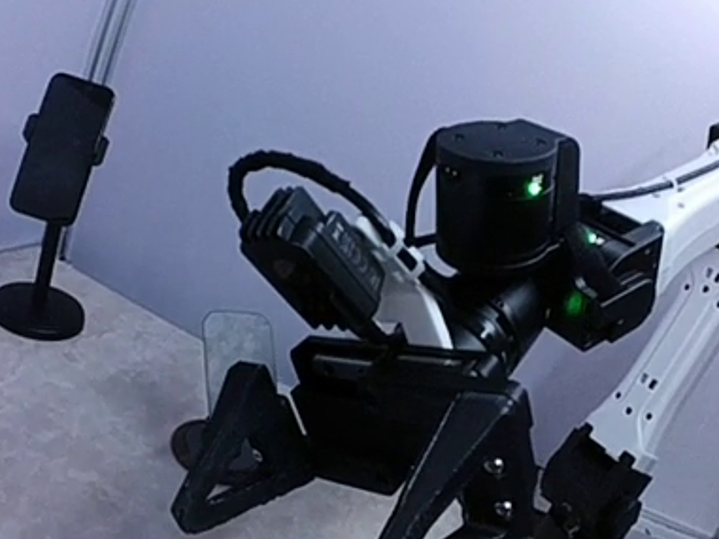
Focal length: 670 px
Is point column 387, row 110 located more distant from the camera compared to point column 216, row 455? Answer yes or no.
Yes

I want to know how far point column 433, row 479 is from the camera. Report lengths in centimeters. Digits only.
20.7

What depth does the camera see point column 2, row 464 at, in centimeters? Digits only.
46.1

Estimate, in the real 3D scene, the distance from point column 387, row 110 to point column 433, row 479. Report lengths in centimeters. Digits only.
61.5

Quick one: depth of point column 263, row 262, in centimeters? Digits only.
23.6

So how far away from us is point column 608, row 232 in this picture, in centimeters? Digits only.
35.1

